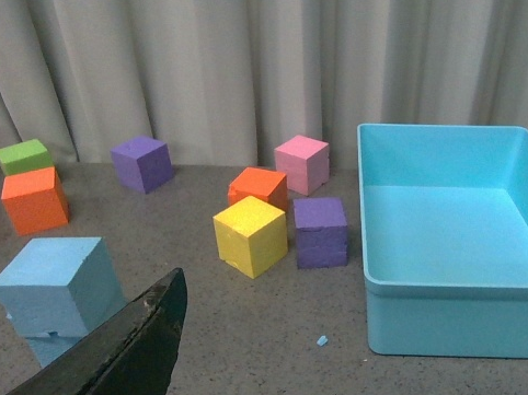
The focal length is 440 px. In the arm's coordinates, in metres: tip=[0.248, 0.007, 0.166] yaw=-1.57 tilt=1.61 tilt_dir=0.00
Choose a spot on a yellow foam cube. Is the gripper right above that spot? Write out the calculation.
Yellow foam cube: at (251, 227)
Going straight down, the gripper lands: below the image
Offset right in the image: about -0.091 m
Offset up in the image: about 0.321 m
Image right, in the arm's axes = (cos(yaw), sin(yaw)) = (cos(-1.57), sin(-1.57)) = (0.001, -1.000)
Image up, in the arm's axes = (-sin(yaw), cos(yaw)) = (1.000, 0.001)
Move = offset right * image right + offset up * image up = -0.091 * (0.001, -1.000) + 0.321 * (1.000, 0.001) = (0.321, 0.091) m
Goal = tip + move = (0.248, 0.007) + (0.321, 0.091) = (0.569, 0.098) m
Length of the move = sqrt(0.321^2 + 0.091^2) = 0.334 m
Lined up (within 0.02 m)? 0.334 >= 0.02, so no
